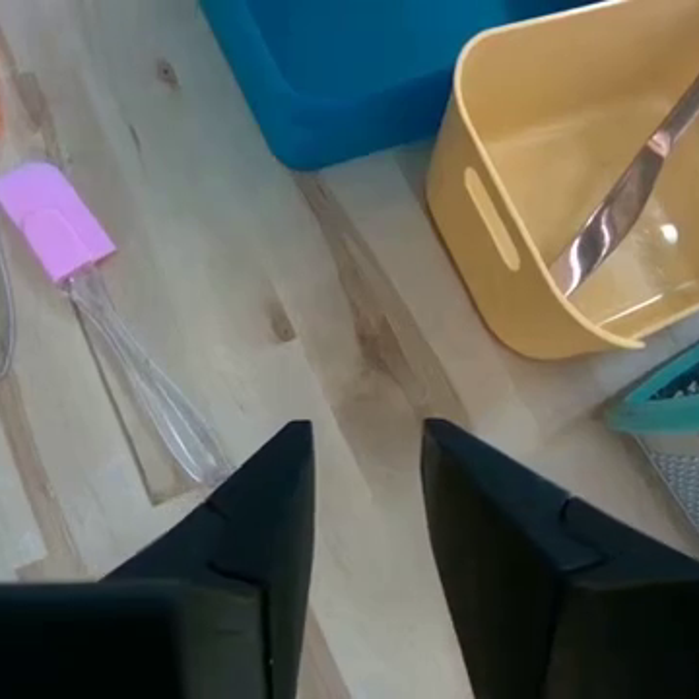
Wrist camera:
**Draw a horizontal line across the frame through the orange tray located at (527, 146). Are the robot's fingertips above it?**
no

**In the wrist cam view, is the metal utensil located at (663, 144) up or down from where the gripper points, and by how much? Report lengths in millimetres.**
40 up

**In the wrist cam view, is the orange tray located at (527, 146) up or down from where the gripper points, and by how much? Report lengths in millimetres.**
36 up

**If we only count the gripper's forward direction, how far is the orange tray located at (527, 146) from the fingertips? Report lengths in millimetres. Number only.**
262

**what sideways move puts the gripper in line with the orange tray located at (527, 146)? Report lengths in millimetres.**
101 right

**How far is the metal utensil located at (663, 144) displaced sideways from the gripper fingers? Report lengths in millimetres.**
154 right

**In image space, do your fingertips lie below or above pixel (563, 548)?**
above

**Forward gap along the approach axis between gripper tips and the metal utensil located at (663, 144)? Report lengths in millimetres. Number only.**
220

